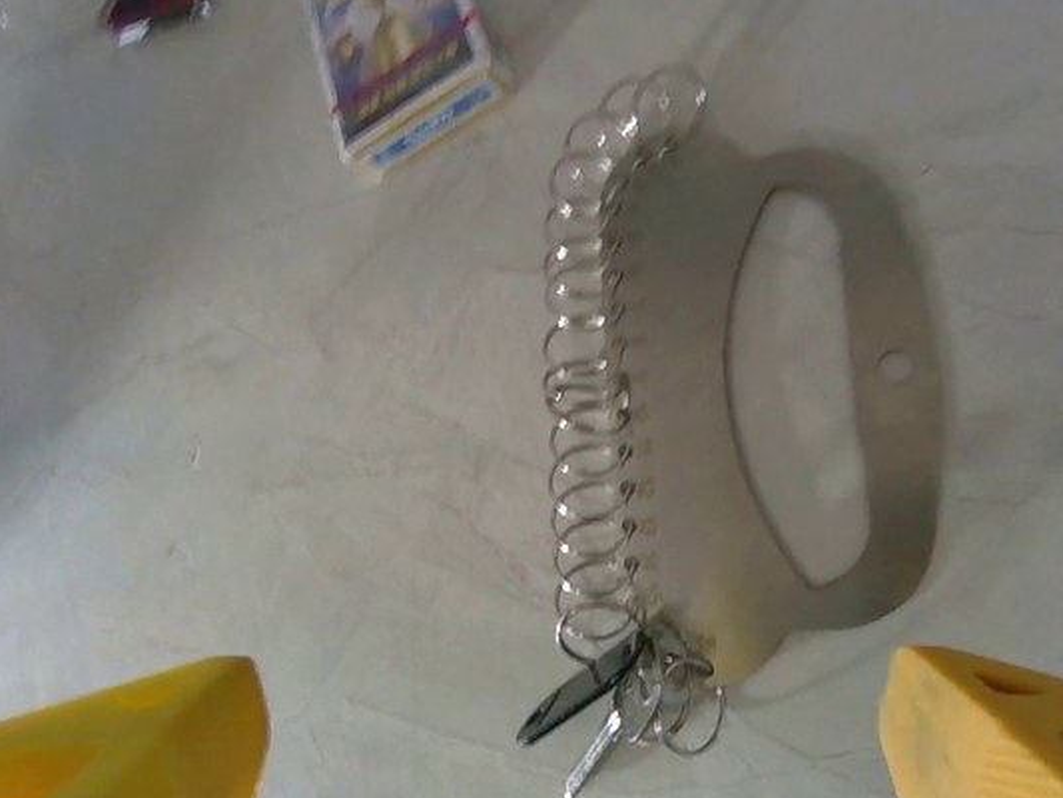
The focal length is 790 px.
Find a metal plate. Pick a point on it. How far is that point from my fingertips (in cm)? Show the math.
Where the fingertips would meet: at (571, 697), depth: about 9.3 cm
Metal plate: at (730, 583), depth: about 20.2 cm
Forward = object depth - fingertip depth = 20.2 - 9.3 = 10.9 cm
Right of the fingertips: about 4.3 cm
Down from the fingertips: about 1.2 cm
Distance = sqrt(forward^2 + right^2 + down^2) = sqrt(10.9^2 + 4.3^2 + 1.2^2) = 11.8 cm
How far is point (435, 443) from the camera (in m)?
0.25
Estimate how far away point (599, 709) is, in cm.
21.2
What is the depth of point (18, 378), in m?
0.36
